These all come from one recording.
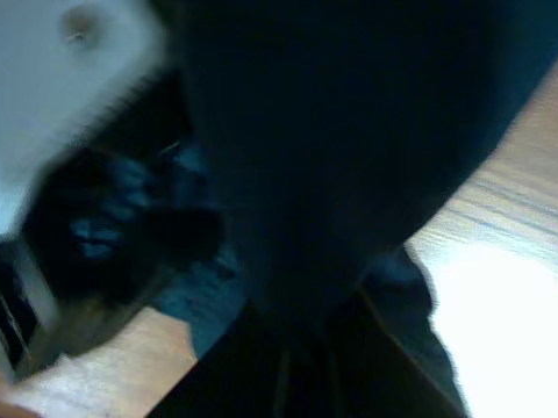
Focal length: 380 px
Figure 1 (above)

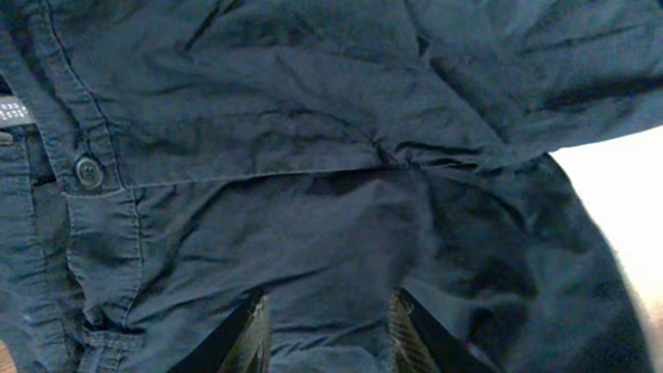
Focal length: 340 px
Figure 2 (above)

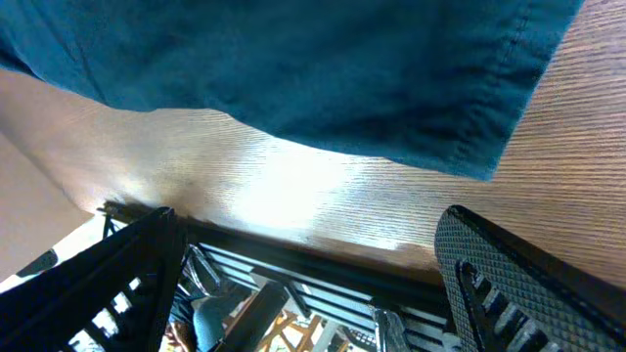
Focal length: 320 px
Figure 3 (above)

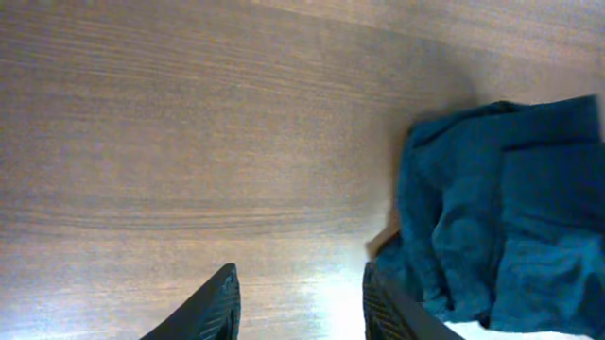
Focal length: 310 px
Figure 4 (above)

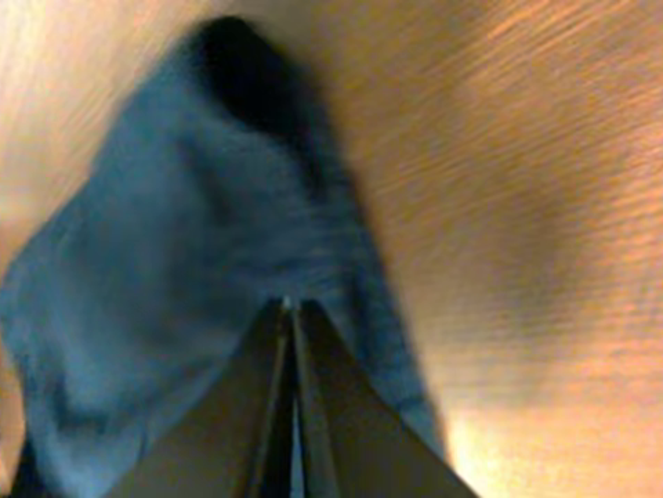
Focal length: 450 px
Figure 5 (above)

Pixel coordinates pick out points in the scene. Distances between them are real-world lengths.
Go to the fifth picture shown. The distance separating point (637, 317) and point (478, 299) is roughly 3.6 centimeters.
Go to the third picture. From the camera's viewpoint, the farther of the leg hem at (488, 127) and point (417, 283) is point (417, 283).
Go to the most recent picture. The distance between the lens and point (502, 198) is 11.7 centimeters.
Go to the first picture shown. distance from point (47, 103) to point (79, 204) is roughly 4.5 centimeters
